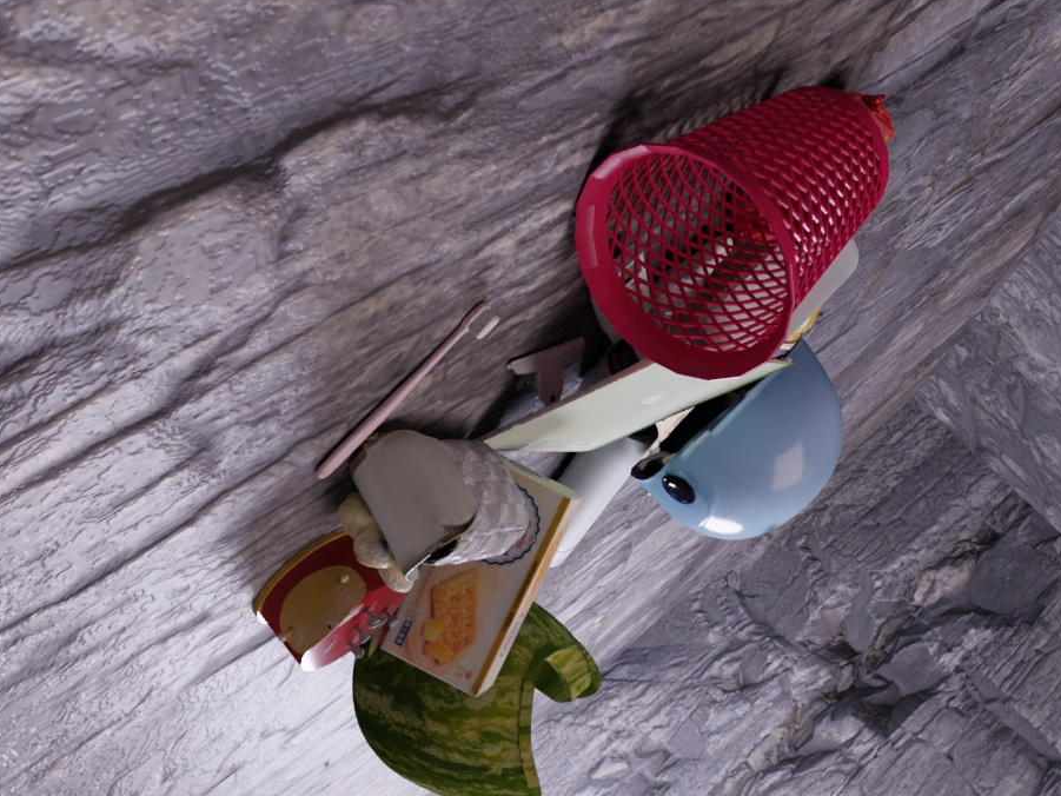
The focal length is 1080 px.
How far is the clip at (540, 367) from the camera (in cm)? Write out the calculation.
Edges: (507, 369), (584, 343)
Actual size parallel to the image plane ~ 7.3 cm
Apparent size = sqrt((584 - 507)**2 + (369 - 343)**2) = 81 px
Depth = focal length * actual size / apparent size = 1080 * 7.3 / 81 = 97.3 cm
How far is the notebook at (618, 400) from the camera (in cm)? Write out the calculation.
Edges: (485, 442), (789, 364)
Actual size parallel to the image plane ~ 28.6 cm
Apparent size = sqrt((789 - 485)**2 + (442 - 364)**2) = 314 px
Depth = focal length * actual size / apparent size = 1080 * 28.6 / 314 = 98.4 cm
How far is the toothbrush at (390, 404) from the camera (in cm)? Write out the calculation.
Edges: (317, 480), (490, 307)
Actual size parallel to the image plane ~ 18.2 cm
Apparent size = sqrt((490 - 317)**2 + (480 - 307)**2) = 245 px
Depth = focal length * actual size / apparent size = 1080 * 18.2 / 245 = 80.2 cm
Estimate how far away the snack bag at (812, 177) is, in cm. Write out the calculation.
Edges: (710, 134), (893, 133)
Actual size parallel to the image plane ~ 17.1 cm
Apparent size = sqrt((893 - 710)**2 + (134 - 133)**2) = 183 px
Depth = focal length * actual size / apparent size = 1080 * 17.1 / 183 = 100.9 cm
